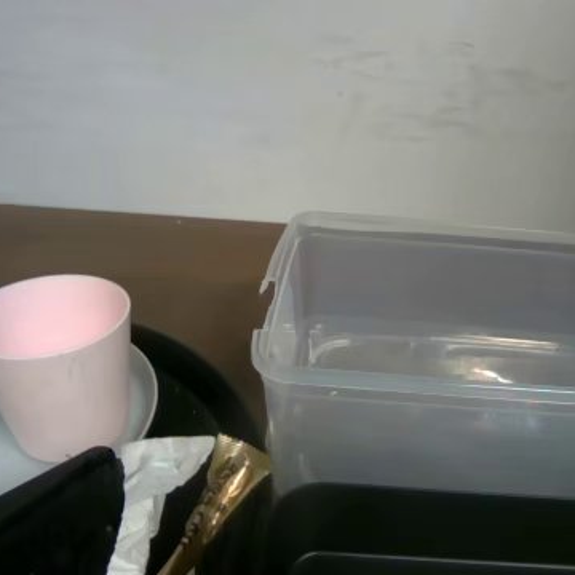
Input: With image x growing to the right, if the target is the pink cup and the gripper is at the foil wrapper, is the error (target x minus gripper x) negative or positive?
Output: Negative.
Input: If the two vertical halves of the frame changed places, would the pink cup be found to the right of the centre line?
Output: Yes.
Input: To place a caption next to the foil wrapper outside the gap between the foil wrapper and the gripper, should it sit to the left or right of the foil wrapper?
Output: Left.
